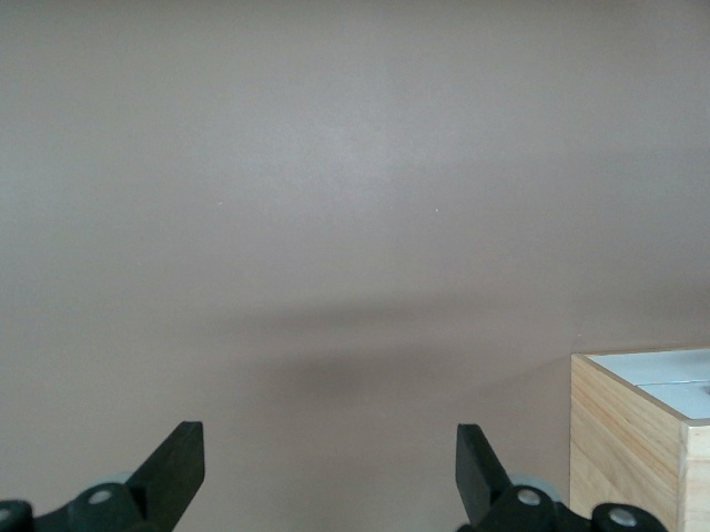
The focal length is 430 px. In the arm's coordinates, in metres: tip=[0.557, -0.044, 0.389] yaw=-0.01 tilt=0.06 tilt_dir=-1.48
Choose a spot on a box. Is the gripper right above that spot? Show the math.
Box: pixel (639, 438)
Going straight down, the gripper lands at: (348, 273)
Error right in the picture ≈ 0.301 m
Error up in the picture ≈ -0.159 m
Picture right, in the arm's axes = (cos(yaw), sin(yaw)) = (cos(-0.01), sin(-0.01)) = (1.000, -0.010)
Picture up, in the arm's axes = (-sin(yaw), cos(yaw)) = (0.010, 1.000)
Move = error right × picture right + error up × picture up = 0.301 × (1.000, -0.010) + (-0.159) × (0.010, 1.000) = (0.299, -0.162) m
New position = tip + move = (0.557, -0.044) + (0.299, -0.162) = (0.856, -0.206) m
Length of the move = √(0.299² + (-0.162)²) = 0.340 m
Lined up (within 0.02 m)? 0.340 ≥ 0.02, so no
